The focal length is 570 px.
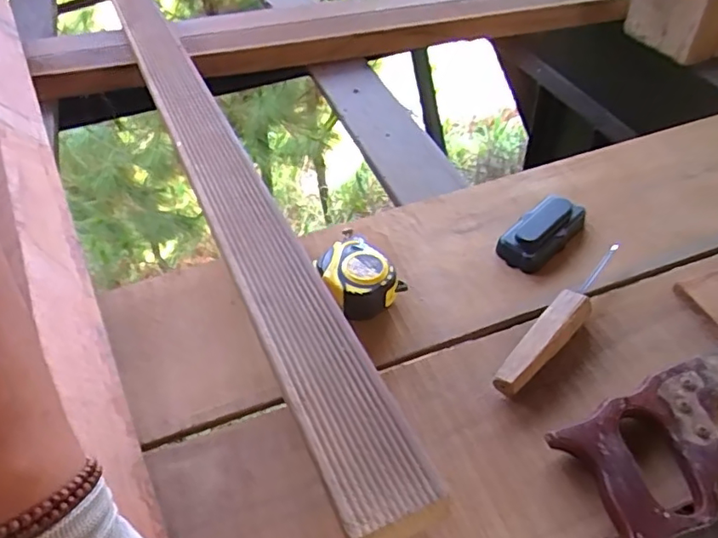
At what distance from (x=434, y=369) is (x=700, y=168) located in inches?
18.07

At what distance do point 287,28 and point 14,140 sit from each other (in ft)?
1.54

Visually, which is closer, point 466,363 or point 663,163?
point 466,363

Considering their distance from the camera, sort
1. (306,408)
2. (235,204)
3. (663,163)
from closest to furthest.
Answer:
(306,408) < (235,204) < (663,163)

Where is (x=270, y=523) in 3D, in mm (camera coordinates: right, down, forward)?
(-66, 188, 420)

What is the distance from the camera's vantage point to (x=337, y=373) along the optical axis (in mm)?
414

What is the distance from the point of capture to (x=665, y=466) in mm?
439

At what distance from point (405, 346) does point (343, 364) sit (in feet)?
0.40

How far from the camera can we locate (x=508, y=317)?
0.54m

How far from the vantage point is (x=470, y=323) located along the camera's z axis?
0.54 metres

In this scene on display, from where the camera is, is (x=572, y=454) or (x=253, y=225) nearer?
(x=572, y=454)

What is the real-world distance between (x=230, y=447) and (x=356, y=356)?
137mm

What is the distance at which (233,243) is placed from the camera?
1.683ft

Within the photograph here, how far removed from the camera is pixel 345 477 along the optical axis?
35.8 cm

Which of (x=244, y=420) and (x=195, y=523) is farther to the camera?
(x=244, y=420)

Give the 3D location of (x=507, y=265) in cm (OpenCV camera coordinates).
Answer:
(15.5, -0.4, 59.5)

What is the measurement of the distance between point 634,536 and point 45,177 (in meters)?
0.65

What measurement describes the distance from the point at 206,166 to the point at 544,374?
1.305 ft

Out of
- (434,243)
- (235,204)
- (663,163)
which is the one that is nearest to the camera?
(235,204)

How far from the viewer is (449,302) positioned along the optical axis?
559 mm

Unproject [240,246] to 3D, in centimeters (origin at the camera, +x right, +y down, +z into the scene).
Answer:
(-10.6, -2.0, 50.8)

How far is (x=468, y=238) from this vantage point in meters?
0.62

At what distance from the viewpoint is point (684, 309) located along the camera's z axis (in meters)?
0.54
